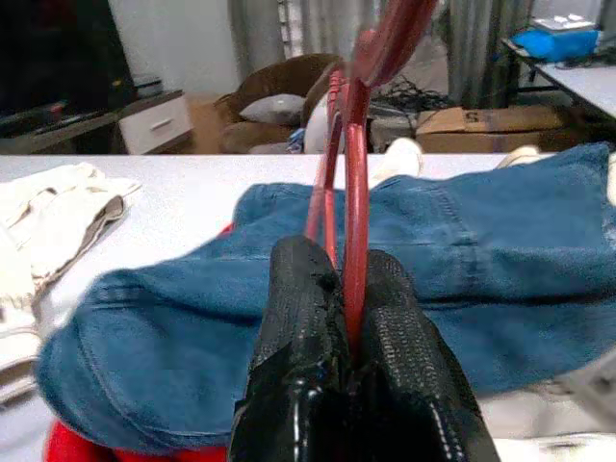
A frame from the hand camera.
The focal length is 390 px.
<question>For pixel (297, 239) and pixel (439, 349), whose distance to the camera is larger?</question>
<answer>pixel (297, 239)</answer>
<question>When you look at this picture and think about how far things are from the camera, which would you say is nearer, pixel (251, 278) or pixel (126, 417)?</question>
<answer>pixel (126, 417)</answer>
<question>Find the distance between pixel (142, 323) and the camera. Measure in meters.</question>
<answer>0.189 m</answer>
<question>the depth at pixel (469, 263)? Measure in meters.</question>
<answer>0.191 m</answer>
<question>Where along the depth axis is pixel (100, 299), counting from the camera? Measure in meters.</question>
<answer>0.188 m</answer>
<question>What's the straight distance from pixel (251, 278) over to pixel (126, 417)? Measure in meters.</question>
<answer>0.080 m</answer>
